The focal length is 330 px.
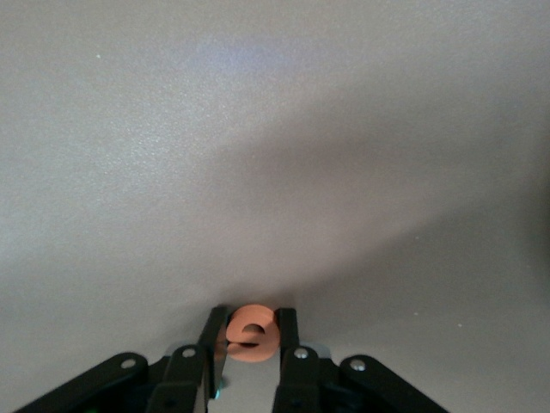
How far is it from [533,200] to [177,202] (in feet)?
0.50

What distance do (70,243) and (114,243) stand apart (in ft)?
0.07

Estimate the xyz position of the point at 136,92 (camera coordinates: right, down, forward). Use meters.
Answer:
(-0.060, -0.049, 0.140)

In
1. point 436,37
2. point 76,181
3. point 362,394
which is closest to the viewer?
point 362,394

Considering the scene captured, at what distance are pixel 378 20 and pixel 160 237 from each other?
0.13m

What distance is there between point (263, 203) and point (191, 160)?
0.120 feet

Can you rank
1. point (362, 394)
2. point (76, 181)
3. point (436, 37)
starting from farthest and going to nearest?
point (76, 181) → point (436, 37) → point (362, 394)

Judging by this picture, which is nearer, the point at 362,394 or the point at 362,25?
the point at 362,394

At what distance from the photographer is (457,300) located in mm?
150

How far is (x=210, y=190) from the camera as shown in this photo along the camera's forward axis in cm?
14.7

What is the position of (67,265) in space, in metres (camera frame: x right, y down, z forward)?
(-0.101, 0.028, 0.158)

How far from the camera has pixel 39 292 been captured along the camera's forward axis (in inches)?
6.38

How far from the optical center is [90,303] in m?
0.16

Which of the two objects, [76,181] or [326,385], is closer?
[326,385]

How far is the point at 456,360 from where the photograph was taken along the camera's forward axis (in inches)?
6.14

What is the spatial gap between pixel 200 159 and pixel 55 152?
0.218 feet

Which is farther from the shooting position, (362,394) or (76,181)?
(76,181)

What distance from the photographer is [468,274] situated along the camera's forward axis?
0.15 meters

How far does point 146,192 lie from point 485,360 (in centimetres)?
17.5

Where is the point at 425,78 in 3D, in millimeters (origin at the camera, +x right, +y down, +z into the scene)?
(59, -52, 132)

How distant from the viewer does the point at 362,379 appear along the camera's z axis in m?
0.10

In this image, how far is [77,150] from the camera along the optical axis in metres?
0.15

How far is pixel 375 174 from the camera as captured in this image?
14.1 centimetres
